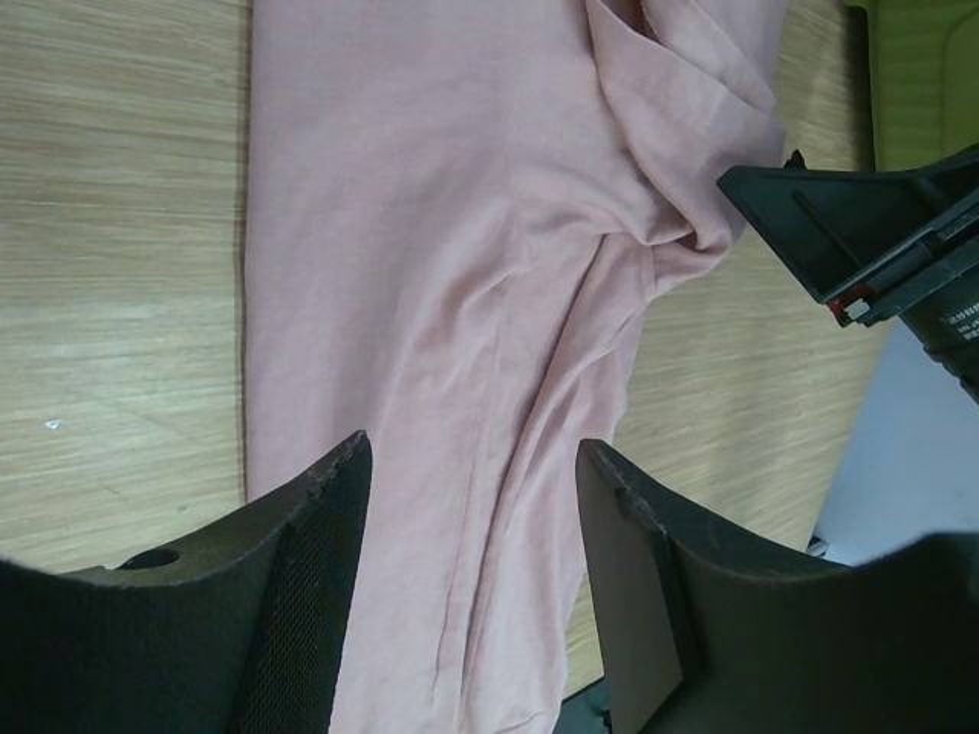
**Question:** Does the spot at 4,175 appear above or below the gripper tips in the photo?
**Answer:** In the photo, the spot at 4,175 is above the gripper tips.

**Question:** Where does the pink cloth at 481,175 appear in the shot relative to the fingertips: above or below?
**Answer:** In the shot, the pink cloth at 481,175 is above the fingertips.

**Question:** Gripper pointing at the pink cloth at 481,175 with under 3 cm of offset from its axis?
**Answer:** yes

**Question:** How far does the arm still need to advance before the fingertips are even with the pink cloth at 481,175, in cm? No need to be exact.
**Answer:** Along the gripper's pointing direction, the pink cloth at 481,175 lies ahead of the fingertips by 15 cm.

